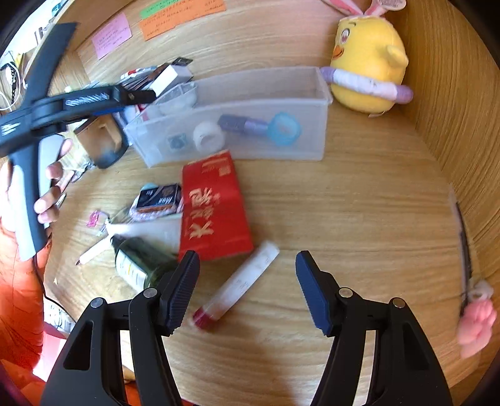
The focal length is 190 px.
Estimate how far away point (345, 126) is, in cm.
23.6
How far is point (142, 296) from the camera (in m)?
0.067
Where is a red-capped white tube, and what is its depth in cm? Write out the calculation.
Location: (237, 287)
Endpoints: (228, 278), (244, 294)
Size in pixels = sqrt((244 - 228)^2 + (294 - 278)^2) = 23 px
Real size: about 1.6 cm
Depth = focal length * real size / size in pixels = 190 * 1.6 / 23 = 13.2 cm
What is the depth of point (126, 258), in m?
0.122
